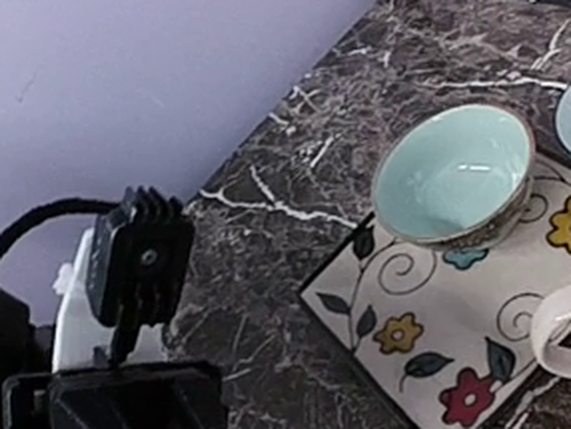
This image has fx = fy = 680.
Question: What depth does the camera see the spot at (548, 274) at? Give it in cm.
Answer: 42.7 centimetres

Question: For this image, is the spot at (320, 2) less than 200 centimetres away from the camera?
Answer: yep

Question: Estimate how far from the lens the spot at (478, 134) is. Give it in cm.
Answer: 47.6 centimetres

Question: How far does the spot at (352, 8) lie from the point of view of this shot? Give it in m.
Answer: 0.859 metres

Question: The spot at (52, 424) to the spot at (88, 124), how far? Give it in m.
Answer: 0.529 metres

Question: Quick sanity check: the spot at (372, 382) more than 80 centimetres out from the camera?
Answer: nope

